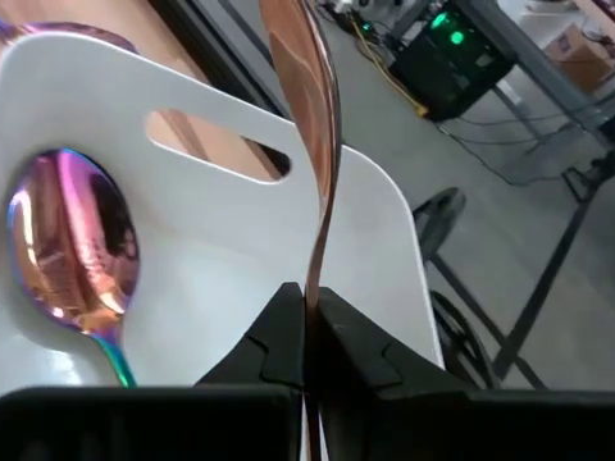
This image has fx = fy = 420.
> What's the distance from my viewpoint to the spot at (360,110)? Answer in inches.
87.0 in.
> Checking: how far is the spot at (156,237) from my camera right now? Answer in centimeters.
18.4 cm.
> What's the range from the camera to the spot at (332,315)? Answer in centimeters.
8.6 cm.
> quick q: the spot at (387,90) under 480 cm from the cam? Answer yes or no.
Yes.
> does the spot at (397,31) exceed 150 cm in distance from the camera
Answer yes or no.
Yes.
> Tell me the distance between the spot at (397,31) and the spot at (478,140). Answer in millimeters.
882 mm.
